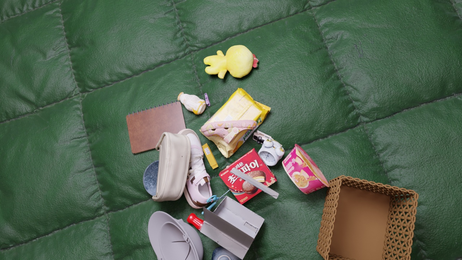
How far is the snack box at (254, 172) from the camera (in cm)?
116.4
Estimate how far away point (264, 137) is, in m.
1.198
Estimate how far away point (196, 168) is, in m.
1.116
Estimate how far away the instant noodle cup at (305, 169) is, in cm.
111.9
